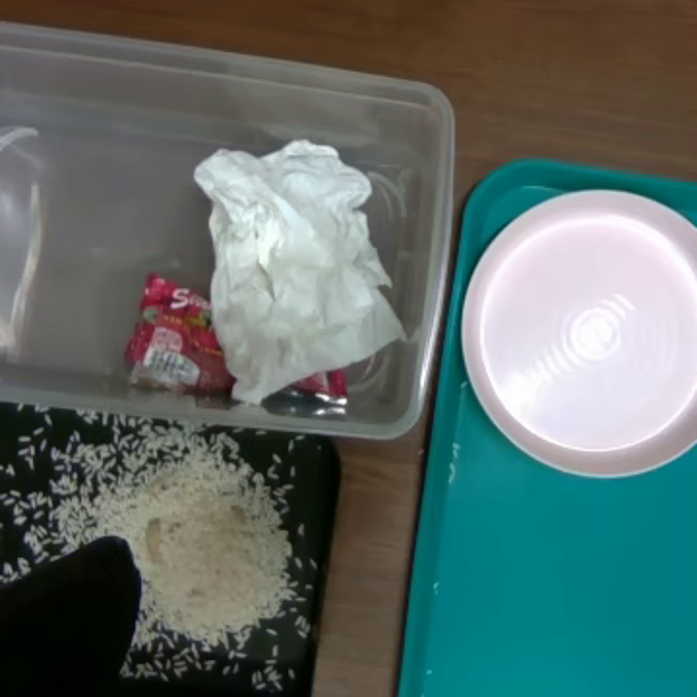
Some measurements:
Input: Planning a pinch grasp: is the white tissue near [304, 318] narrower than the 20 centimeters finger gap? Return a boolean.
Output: True
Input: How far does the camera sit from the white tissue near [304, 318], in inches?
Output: About 14.8 inches from the camera.
